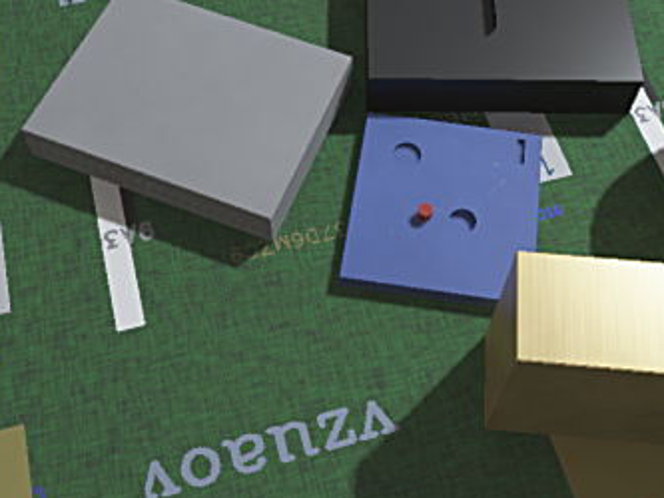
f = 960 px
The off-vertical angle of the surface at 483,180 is 90 degrees.
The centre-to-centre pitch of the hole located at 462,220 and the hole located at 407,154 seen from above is 0.06 m.
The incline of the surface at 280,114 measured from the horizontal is 0 degrees.
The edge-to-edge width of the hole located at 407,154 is 0.02 m.
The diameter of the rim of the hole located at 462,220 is 0.02 m.
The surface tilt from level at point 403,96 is 90 degrees.
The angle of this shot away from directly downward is 27 degrees.
